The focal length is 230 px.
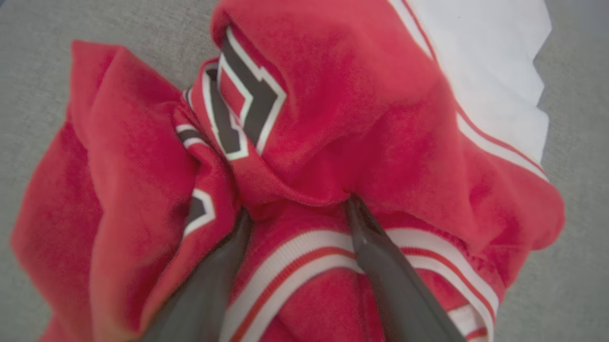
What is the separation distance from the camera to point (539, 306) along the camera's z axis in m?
0.130

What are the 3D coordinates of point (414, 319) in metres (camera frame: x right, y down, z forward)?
(0.027, 0.038, 0.055)

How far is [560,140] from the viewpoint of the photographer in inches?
5.64

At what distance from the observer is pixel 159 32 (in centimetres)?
12.2

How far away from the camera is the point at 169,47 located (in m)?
0.121

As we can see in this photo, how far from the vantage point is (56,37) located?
4.64 inches

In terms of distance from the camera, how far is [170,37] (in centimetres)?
12.2

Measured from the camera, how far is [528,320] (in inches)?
5.07

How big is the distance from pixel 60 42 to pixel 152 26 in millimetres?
51

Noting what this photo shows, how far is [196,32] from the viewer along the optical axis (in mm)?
124

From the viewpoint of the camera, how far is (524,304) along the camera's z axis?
0.423ft

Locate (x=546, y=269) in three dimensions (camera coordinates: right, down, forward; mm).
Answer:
(148, 63, 133)

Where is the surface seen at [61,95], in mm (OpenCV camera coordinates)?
(-124, -36, 113)
